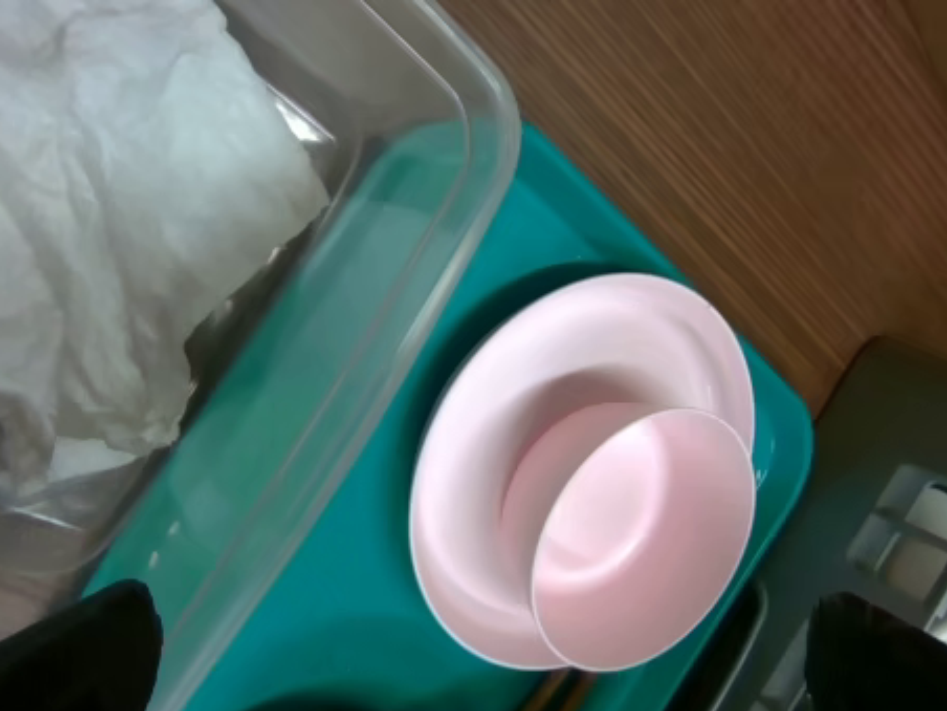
Input: Quick check: fingertips to the pink bowl at [644, 533], along the approach axis, how far? Reply in plain English.
Output: Something like 0.203 m.
Input: Is the gripper to the left of the pink bowl at [644, 533] in the image? True or false?
Output: true
